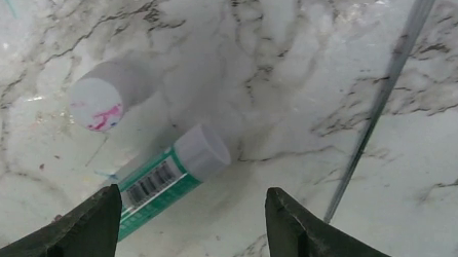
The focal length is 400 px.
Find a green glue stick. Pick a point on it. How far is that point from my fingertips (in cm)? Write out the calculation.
Where the fingertips would meet: at (191, 198), depth ≈ 14.9 cm
Green glue stick: at (198, 155), depth ≈ 15.0 cm
Ahead = object depth − fingertip depth = 15.0 − 14.9 = 0.1 cm
Right of the fingertips ≈ 0.3 cm
Down from the fingertips ≈ -1.6 cm
Straight-line distance = √(ahead² + right² + down²) = √(0.1² + 0.3² + (-1.6)²) = 1.6 cm
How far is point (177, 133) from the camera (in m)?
0.165
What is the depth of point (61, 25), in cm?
14.8
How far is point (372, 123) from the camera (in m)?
0.160
